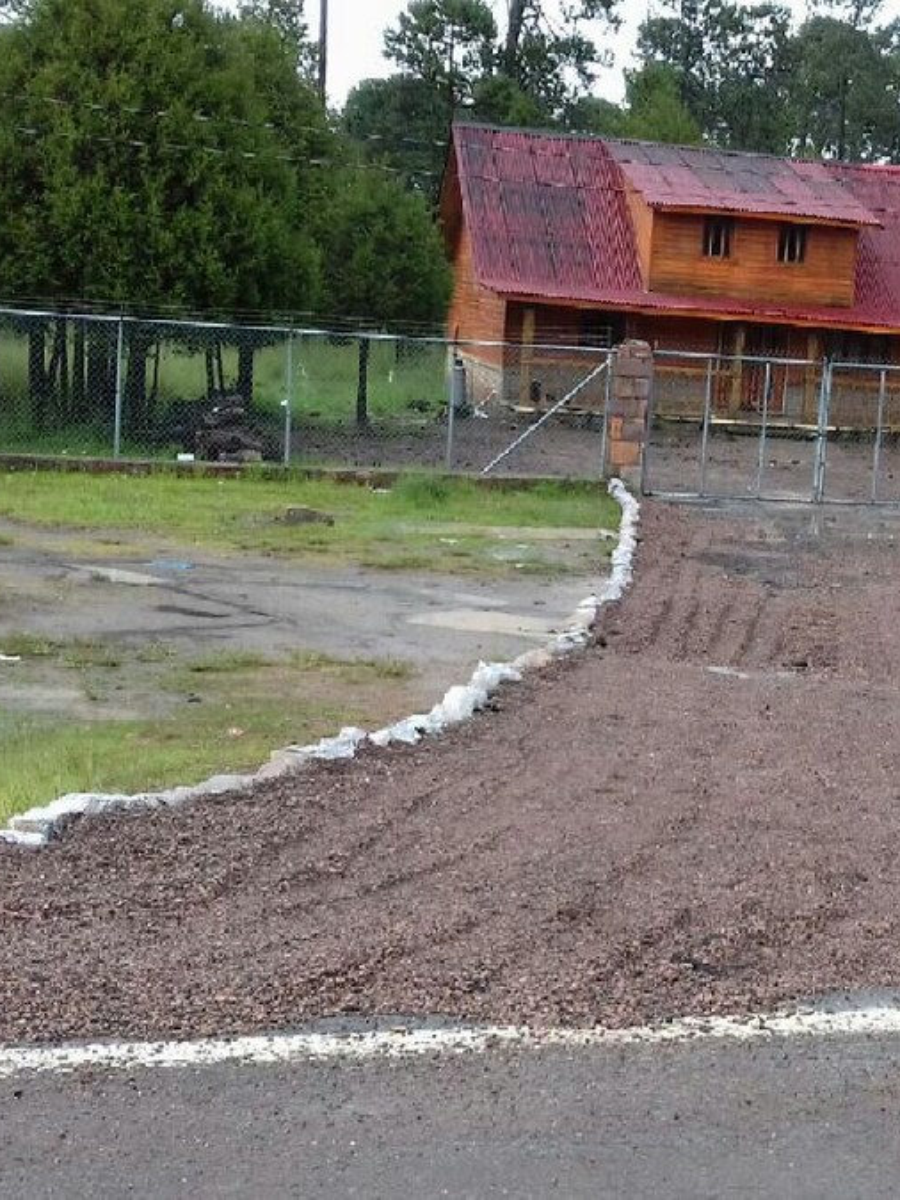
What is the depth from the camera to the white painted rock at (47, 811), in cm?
724.2
